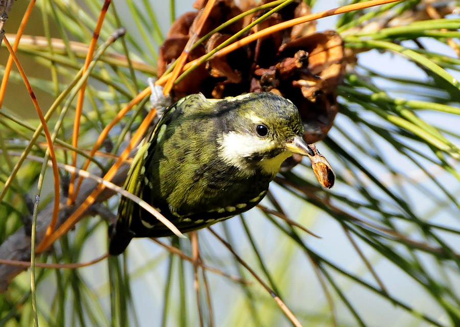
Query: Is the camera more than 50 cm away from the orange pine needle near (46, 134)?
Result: no
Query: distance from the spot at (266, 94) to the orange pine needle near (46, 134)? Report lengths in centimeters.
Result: It's about 7.5 cm.
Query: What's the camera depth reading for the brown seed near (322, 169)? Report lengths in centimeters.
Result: The brown seed near (322, 169) sits about 23.5 cm away.
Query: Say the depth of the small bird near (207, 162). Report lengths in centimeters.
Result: It's 28.1 cm away.
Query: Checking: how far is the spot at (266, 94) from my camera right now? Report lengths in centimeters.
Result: 25.0 cm from the camera.
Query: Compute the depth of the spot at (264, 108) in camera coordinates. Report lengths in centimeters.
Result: That's 25.6 cm.
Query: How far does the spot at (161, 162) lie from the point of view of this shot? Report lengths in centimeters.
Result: It's about 28.4 cm away.
